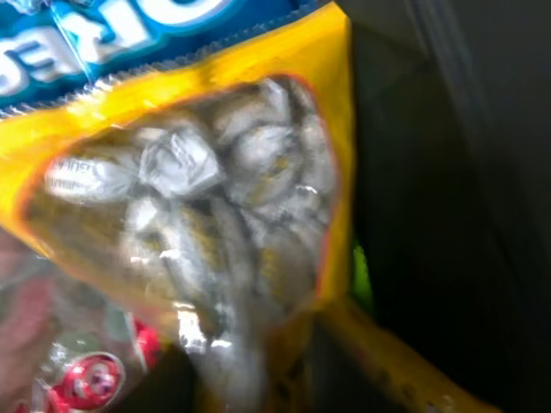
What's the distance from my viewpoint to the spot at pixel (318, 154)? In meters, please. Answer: 0.099 m
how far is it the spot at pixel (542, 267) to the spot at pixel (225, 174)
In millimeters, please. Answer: 74 mm
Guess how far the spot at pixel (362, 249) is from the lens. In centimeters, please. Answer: 13.5 cm
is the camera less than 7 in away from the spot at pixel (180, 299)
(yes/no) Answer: yes
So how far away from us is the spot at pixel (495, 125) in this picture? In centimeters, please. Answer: 8.7 cm
